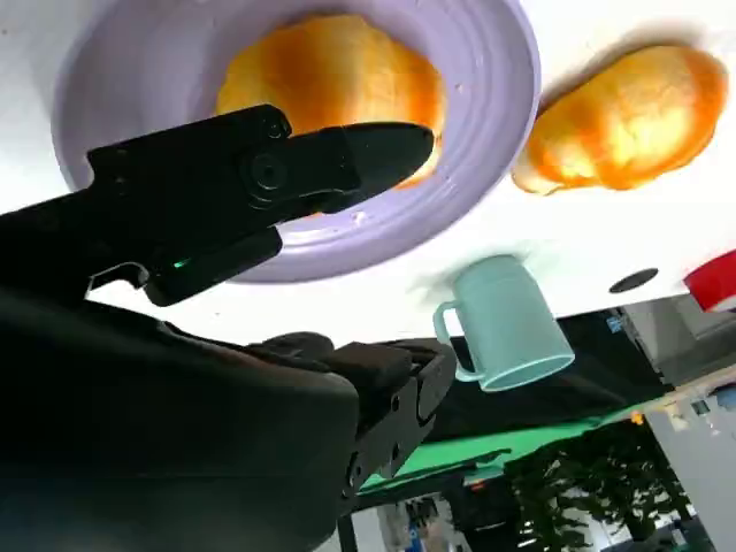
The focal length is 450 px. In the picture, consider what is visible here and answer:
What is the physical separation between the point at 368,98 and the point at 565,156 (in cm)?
12.6

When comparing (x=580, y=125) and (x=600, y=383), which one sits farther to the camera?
(x=600, y=383)

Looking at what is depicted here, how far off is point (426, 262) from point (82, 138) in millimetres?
248

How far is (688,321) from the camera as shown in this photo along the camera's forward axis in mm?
1891

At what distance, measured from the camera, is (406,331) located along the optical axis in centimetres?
48.1

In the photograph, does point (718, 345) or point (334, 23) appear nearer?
point (334, 23)

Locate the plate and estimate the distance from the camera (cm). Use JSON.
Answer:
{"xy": [483, 138], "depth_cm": 22.6}

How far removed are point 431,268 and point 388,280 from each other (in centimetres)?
3.7

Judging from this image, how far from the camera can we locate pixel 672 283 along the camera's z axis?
1.919 feet

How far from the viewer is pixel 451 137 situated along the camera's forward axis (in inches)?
9.06

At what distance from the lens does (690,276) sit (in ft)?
1.855

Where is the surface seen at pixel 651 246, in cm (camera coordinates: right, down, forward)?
(28.5, -3.4, 45.1)

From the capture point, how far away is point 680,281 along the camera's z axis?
584 millimetres

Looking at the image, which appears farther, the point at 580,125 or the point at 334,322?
the point at 334,322

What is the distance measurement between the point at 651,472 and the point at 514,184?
433.3 centimetres

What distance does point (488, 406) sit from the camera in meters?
0.831

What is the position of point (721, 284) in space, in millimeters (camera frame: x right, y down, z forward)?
(423, 5, 534)

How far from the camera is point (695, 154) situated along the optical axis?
22.5cm

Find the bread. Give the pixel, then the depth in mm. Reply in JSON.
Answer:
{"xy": [334, 75], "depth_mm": 145}
